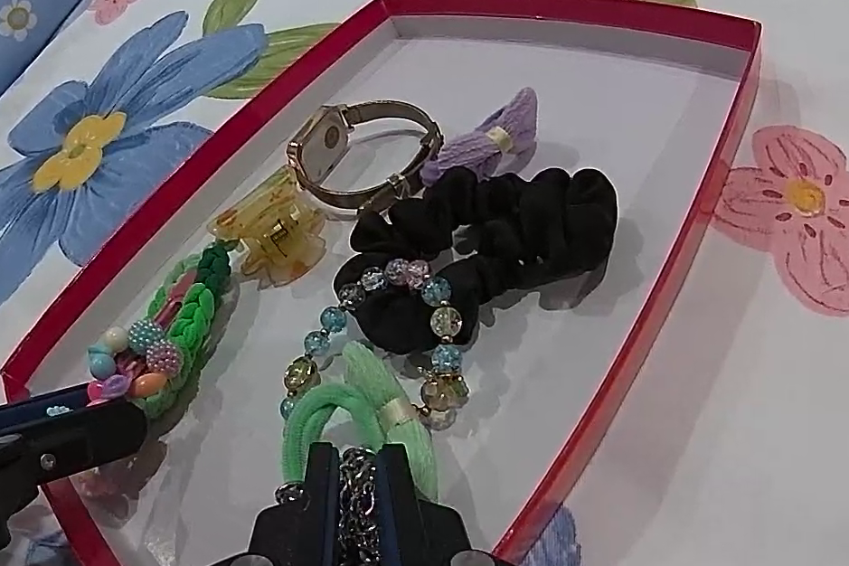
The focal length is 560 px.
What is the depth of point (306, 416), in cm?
14.6
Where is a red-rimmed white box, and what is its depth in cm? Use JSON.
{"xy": [646, 92], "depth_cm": 18.9}
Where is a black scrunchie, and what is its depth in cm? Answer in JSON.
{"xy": [541, 231], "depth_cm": 14.7}
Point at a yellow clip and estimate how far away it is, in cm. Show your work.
Position in the image: (275, 222)
Edge pixels: (246, 195), (305, 272)
Size in pixels = √((305 - 246)² + (272 - 195)²) = 97 px
Physical size ≈ 3.8 cm
Depth = focal length · physical size / size in pixels = 560 · 3.8 / 97 = 21.9 cm
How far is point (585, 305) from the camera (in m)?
0.151
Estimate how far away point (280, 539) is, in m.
0.091
